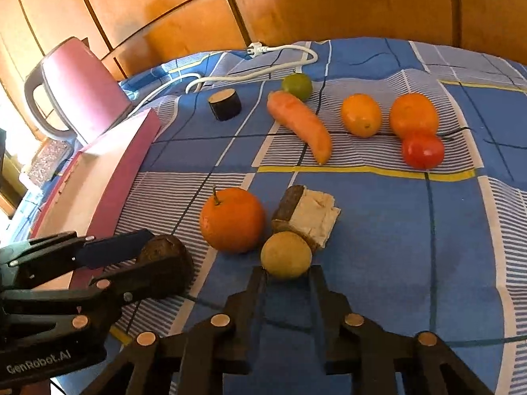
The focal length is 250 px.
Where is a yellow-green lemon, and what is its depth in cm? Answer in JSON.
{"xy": [287, 255], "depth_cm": 10.9}
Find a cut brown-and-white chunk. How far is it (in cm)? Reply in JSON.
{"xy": [308, 215], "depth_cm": 11.8}
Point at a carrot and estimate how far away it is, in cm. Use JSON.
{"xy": [300, 125], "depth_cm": 18.9}
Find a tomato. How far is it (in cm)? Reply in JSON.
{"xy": [423, 151], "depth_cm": 13.9}
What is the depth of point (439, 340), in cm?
6.1
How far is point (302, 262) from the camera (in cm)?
11.1
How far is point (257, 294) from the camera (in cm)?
9.5
